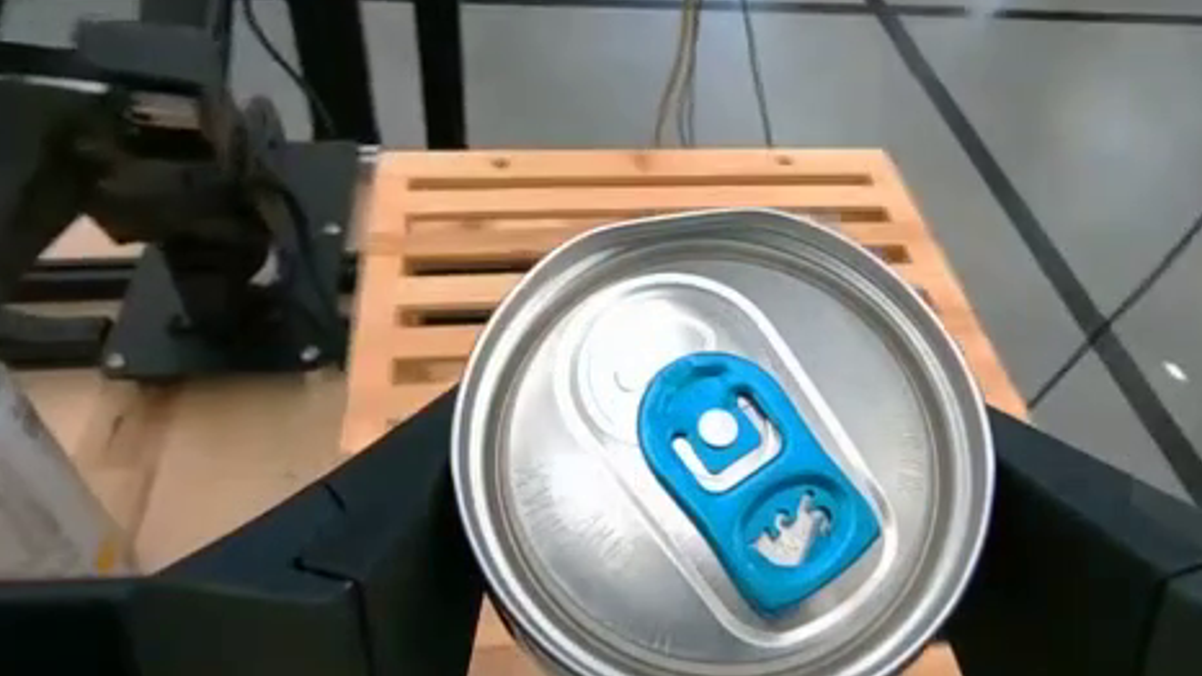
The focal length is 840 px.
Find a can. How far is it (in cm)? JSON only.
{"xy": [723, 452], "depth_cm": 7.8}
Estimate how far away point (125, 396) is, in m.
0.479
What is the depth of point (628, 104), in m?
2.239
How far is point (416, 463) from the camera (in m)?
0.078
